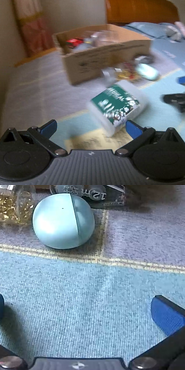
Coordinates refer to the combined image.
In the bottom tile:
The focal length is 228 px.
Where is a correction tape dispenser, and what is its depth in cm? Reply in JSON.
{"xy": [94, 189], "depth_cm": 20.3}
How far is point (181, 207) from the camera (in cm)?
22.7
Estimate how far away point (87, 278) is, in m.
0.167
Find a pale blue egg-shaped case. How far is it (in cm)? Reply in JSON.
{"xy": [62, 220], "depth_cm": 17.5}
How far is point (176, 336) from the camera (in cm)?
7.0
